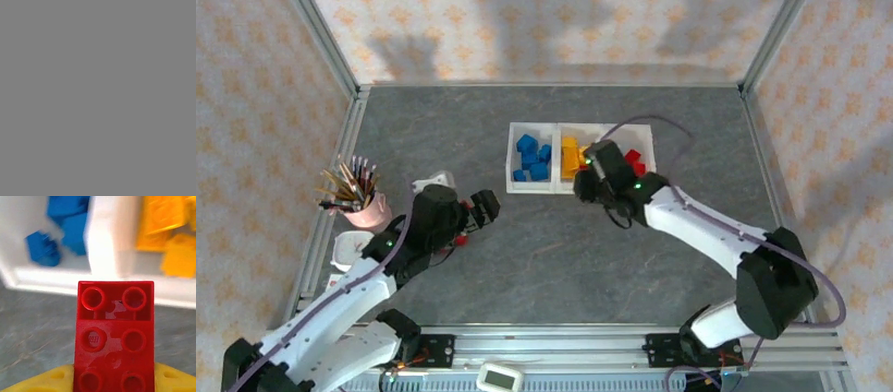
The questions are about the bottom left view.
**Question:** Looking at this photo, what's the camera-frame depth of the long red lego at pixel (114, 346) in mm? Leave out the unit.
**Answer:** 82

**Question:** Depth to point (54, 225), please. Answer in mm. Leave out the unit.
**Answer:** 266

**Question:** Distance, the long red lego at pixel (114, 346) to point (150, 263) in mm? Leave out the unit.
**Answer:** 153

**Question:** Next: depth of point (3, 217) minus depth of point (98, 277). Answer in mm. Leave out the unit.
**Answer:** 31

